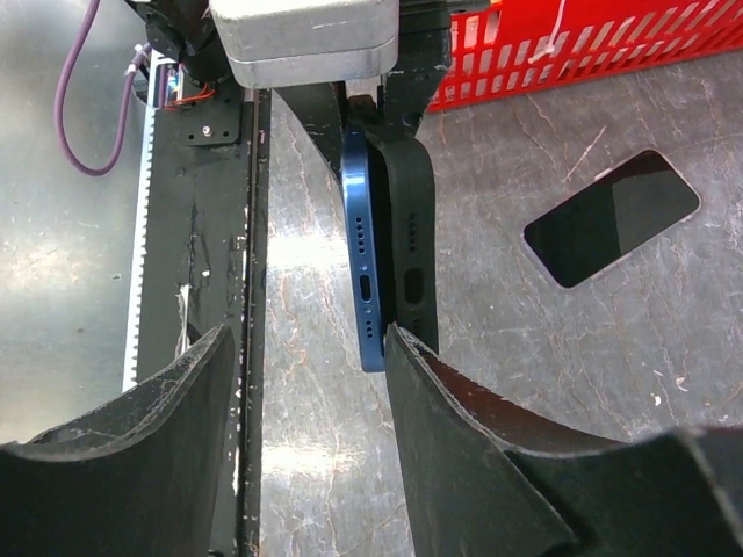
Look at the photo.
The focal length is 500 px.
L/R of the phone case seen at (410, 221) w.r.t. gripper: Right
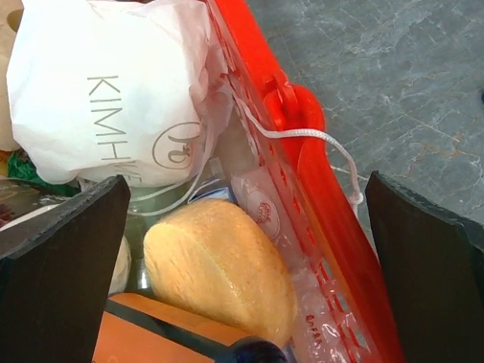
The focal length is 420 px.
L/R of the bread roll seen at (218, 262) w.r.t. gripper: Left
